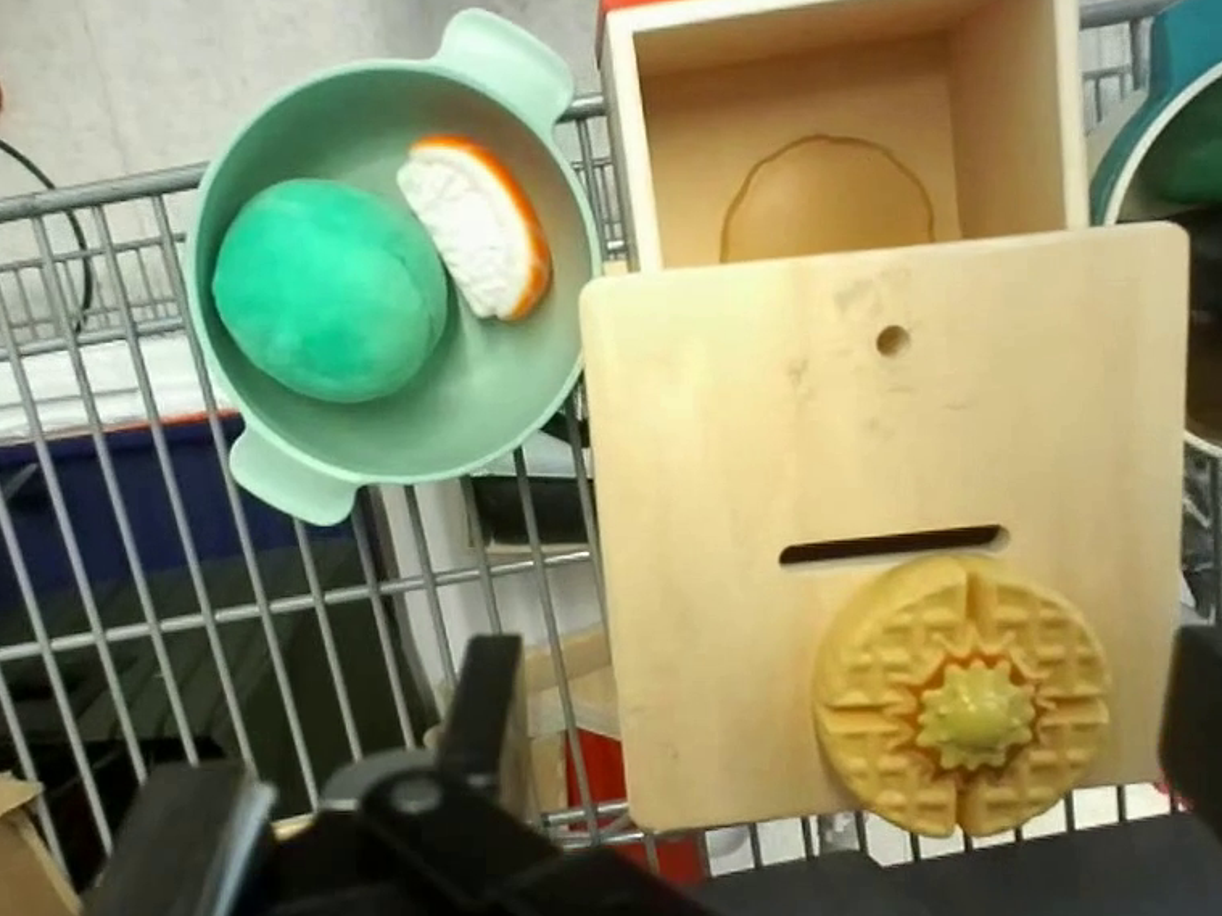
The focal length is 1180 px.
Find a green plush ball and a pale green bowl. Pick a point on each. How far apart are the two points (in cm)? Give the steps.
Green plush ball: at (332, 288), depth ≈ 32.1 cm
Pale green bowl: at (506, 383), depth ≈ 37.0 cm
Difference in the image plane ≈ 4.6 cm
Depth difference = 37.0 - 32.1 = 4.9 cm
Straight-line distance = sqrt(difference in the image plane^2 + depth difference^2) = sqrt(4.6^2 + 4.9^2) = 6.7 cm
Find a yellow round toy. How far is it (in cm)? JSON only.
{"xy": [971, 697], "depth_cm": 28.9}
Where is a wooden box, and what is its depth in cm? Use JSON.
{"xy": [722, 440], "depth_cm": 29.3}
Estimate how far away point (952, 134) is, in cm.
36.5
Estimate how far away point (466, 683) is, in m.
0.140
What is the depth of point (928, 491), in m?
0.299
